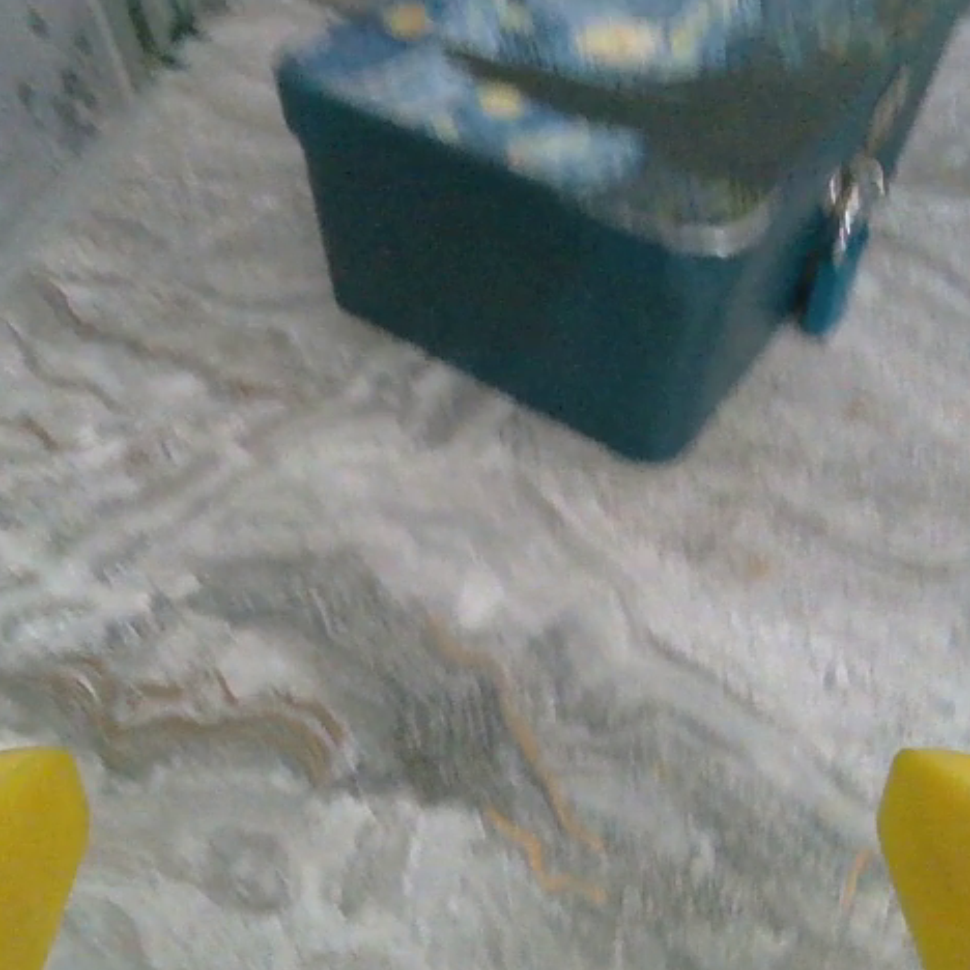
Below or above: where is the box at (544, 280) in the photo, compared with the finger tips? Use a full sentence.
The box at (544, 280) appears above the finger tips in the photo.

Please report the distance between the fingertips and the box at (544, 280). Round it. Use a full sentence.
The gap between the jaw tips and the box at (544, 280) is about 12 cm.

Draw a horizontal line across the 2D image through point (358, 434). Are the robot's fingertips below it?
Yes.

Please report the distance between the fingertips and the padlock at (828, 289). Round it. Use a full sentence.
The gap between the jaw tips and the padlock at (828, 289) is about 19 cm.

